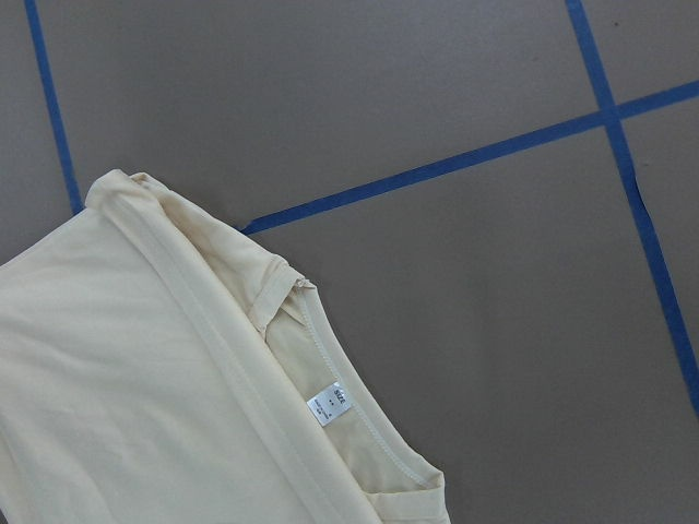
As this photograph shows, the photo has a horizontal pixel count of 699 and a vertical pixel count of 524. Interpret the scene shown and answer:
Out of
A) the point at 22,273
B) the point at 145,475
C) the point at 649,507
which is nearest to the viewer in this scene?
the point at 649,507

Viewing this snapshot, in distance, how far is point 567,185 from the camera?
1.099 ft

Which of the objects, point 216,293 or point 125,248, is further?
point 125,248

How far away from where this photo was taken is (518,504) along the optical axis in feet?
1.089

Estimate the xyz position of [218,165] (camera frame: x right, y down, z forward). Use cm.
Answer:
(-9.9, -7.2, 38.1)

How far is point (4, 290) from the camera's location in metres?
0.405

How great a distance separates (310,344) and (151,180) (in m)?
0.174

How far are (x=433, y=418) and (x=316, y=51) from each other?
0.275 meters

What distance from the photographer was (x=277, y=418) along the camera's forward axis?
0.342 m

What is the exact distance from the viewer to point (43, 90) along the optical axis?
41.3 centimetres

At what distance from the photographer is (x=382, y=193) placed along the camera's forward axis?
35.8 cm

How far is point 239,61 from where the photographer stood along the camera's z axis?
0.382 meters

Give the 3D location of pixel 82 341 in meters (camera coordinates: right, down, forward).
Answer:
(-0.208, 0.063, 0.391)

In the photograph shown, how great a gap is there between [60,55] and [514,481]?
474mm

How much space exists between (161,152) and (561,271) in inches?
12.02

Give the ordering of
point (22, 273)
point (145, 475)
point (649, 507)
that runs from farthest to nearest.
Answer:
point (22, 273) → point (145, 475) → point (649, 507)

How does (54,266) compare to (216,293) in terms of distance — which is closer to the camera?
(216,293)

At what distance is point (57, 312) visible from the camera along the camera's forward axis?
1.297 feet

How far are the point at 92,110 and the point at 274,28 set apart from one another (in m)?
0.161

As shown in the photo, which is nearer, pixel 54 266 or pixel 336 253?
pixel 336 253

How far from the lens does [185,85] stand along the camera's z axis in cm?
38.9

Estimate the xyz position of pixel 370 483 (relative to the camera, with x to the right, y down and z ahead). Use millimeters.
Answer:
(14, 152, 344)

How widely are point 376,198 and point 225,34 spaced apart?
17.4cm
